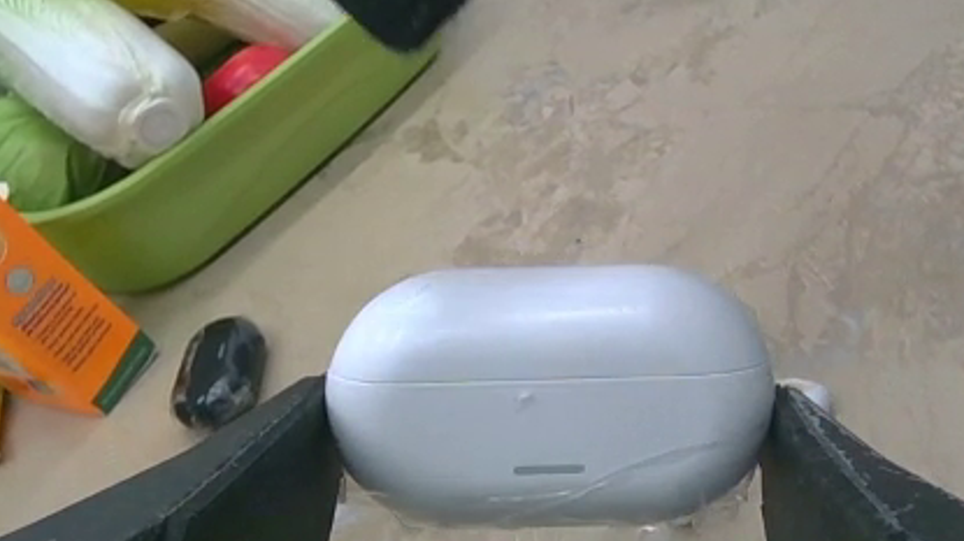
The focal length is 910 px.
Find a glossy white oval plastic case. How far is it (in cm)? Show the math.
Position in the image: (509, 395)
Endpoints: (328, 400), (772, 392)
Size in the image = sqrt((772 - 328)^2 + (400 - 392)^2) = 444 px
True size ≈ 6.4 cm
Depth = focal length * true size / size in the image = 910 * 6.4 / 444 = 13.1 cm
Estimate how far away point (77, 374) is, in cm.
44.5
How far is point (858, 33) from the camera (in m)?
0.542
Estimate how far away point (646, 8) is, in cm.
64.9
